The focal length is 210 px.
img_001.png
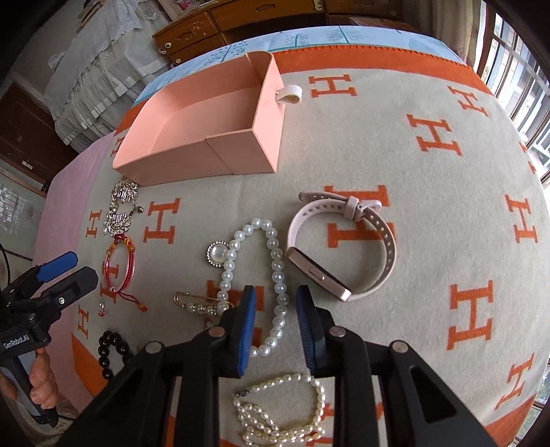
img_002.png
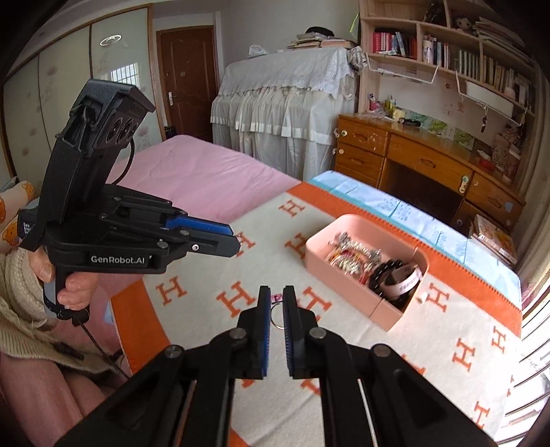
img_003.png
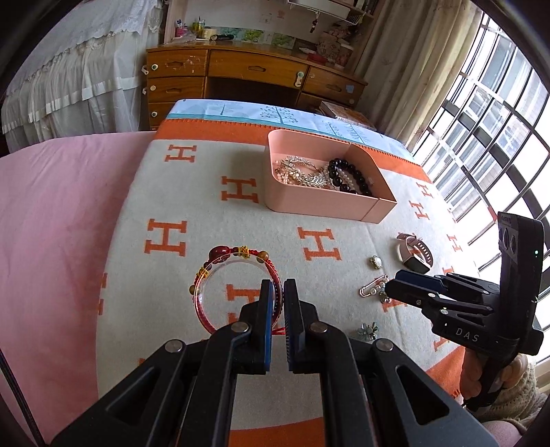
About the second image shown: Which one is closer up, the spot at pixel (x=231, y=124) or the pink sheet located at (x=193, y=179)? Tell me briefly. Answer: Going with the pink sheet located at (x=193, y=179).
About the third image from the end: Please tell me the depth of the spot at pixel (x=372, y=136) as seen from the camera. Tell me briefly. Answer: 14.5 cm from the camera.
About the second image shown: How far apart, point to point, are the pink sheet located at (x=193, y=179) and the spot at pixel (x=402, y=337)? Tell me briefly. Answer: Looks like 96.2 cm.
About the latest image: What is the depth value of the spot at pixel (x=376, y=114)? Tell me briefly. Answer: Looks like 88.7 cm.
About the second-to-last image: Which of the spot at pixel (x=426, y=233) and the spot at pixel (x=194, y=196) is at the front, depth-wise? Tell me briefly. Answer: Closer: the spot at pixel (x=426, y=233)
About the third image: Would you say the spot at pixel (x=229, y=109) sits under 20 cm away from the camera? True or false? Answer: False.
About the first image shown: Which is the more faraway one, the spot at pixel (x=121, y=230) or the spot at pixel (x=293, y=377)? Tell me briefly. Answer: That's the spot at pixel (x=121, y=230).
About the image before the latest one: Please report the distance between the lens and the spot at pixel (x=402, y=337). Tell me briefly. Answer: Approximately 22.9 cm.
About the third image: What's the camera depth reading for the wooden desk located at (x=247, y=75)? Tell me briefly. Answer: 84.3 cm or so.
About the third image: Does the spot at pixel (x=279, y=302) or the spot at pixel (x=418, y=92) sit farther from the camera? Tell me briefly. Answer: Probably the spot at pixel (x=418, y=92).
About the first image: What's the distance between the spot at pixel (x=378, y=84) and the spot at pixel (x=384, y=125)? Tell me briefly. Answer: Around 6.9 cm.
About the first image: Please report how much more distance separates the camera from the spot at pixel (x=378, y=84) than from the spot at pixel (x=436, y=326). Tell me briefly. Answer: It's 6.2 cm deeper.
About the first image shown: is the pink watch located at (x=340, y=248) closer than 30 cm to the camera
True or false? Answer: True.
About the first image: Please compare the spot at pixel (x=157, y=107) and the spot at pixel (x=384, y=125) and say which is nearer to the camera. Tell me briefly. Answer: The spot at pixel (x=384, y=125) is in front.
